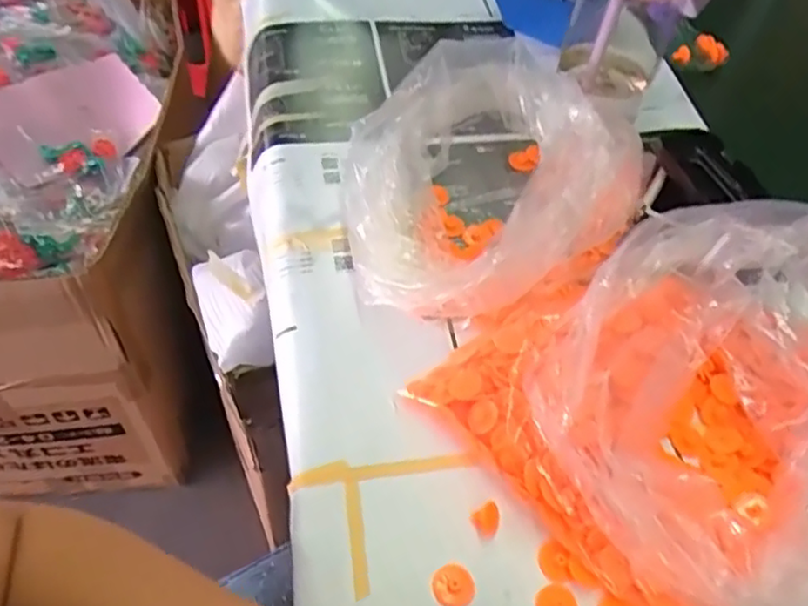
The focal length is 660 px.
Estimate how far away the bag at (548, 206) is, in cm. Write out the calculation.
Endpoints: (343, 178), (641, 178)
Actual size ≈ 21.6 cm
Apparent size = 641 - 343 = 298 px
Distance from the camera = focal length * actual size / apparent size = 660 * 21.6 / 298 = 47.8 cm
